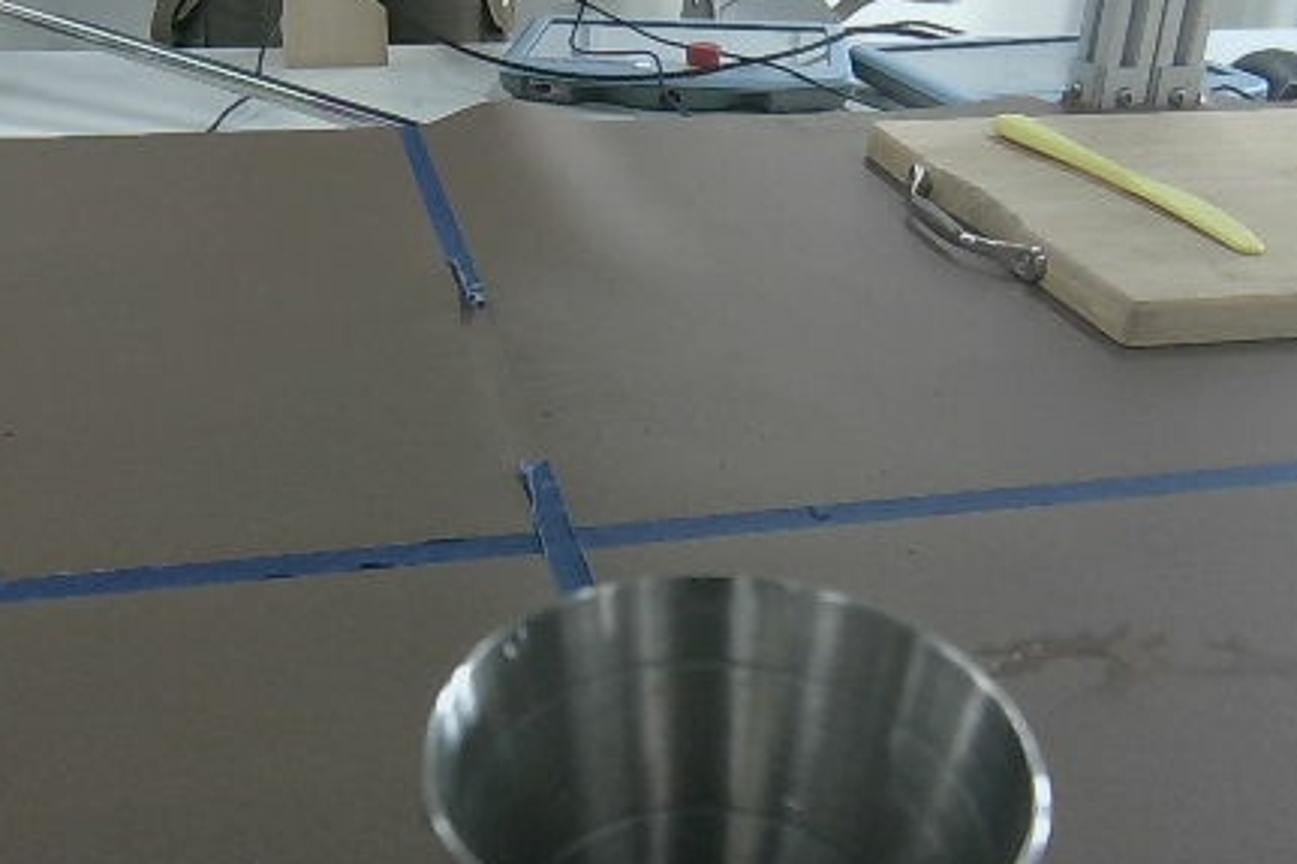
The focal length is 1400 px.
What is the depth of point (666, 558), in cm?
35.2
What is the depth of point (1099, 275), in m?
0.49
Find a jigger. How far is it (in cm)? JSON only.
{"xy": [738, 793], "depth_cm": 18.1}
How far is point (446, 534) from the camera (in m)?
0.36
